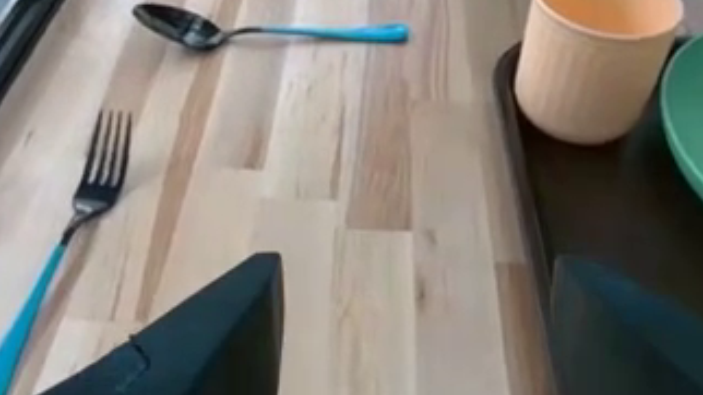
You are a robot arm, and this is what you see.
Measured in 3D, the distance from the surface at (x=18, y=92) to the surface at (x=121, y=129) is 8.5 cm.
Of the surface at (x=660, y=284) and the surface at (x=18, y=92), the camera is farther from the surface at (x=18, y=92).
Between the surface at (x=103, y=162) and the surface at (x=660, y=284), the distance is 33.0 cm.
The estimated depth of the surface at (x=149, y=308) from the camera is 36.6 cm.
